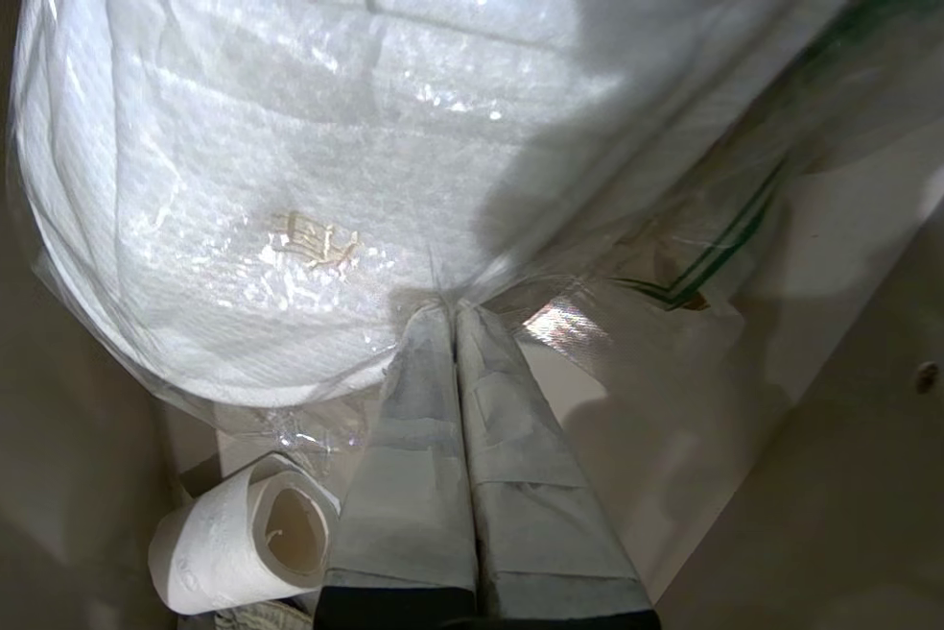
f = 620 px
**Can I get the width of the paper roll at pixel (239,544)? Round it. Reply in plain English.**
About 6 centimetres across.

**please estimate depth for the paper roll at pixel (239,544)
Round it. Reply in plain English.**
29 centimetres or so.

